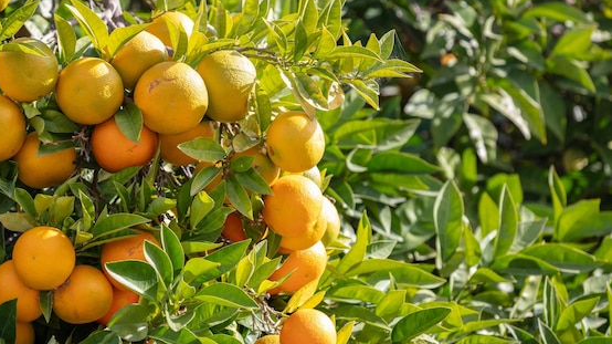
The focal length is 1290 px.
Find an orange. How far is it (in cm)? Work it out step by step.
Pixel: (171, 97)
Opposite edges: (145, 72), (198, 123)
Size in pixels = √((198 - 145)² + (123 - 72)²) = 74 px
Physical size ≈ 7.6 cm
Depth = focal length × physical size / size in pixels = 1290 × 7.6 / 74 = 132.5 cm
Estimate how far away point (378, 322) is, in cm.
148.1
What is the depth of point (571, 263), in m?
1.759
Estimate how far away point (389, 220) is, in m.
1.798
